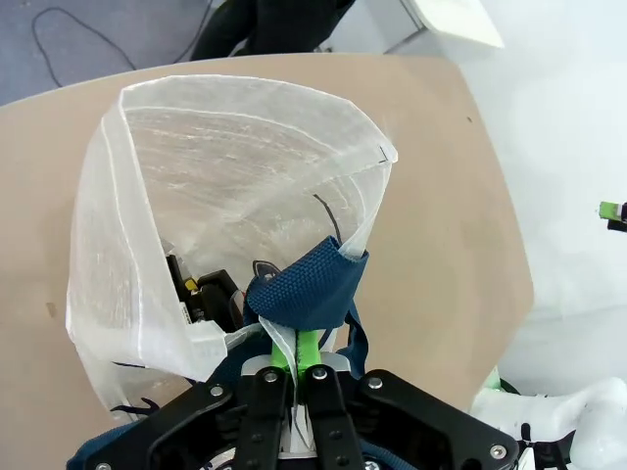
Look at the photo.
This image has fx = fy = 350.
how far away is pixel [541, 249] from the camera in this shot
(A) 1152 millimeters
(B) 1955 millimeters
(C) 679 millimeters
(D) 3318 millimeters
(A)
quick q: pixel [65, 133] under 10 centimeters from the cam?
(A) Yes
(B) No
(B)
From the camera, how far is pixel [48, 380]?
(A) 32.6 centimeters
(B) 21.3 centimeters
(B)
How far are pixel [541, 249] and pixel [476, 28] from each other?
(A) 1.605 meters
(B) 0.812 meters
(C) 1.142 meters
(B)
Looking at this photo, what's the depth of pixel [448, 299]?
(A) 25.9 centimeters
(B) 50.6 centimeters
(B)
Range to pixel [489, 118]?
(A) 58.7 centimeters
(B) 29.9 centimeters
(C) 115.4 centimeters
(C)
